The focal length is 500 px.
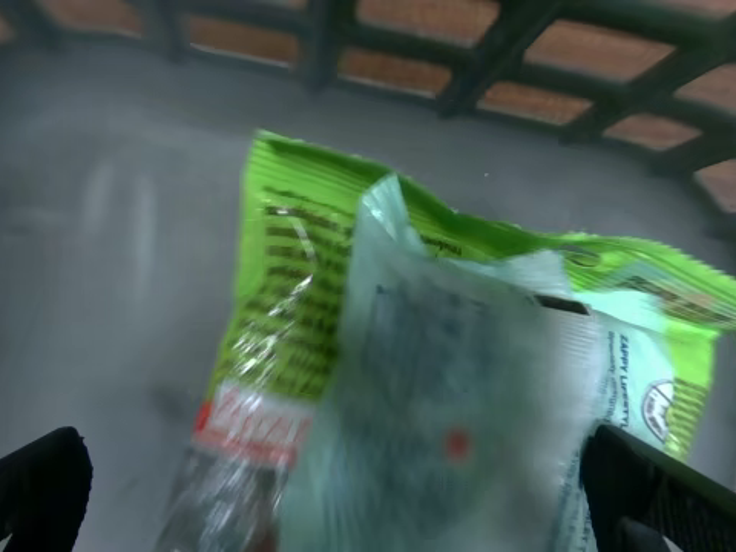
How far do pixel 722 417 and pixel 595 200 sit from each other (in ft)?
0.22

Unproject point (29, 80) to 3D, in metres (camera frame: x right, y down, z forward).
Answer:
(-0.092, -0.053, 0.129)

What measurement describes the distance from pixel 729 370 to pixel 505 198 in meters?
0.07

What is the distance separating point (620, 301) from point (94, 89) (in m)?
0.15

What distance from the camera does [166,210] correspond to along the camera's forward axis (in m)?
0.13

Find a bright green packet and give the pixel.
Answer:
(292, 230)

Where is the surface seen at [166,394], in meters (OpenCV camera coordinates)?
(-0.057, 0.033, 0.136)

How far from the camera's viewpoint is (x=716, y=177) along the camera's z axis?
13.1 centimetres

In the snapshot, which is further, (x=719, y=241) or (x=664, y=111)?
(x=719, y=241)

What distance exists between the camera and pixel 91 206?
0.433 feet

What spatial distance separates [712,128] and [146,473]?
168 millimetres

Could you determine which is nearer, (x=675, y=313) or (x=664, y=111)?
(x=664, y=111)

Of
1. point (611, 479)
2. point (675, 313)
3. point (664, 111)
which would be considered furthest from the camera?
point (675, 313)

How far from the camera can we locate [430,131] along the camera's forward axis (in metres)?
0.14

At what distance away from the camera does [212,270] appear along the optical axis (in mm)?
137

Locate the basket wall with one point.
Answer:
(491, 45)

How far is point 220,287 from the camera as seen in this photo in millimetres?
137

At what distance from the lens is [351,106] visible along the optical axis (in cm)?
13.6

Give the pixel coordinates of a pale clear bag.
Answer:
(462, 368)

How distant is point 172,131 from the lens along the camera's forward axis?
13.3 cm
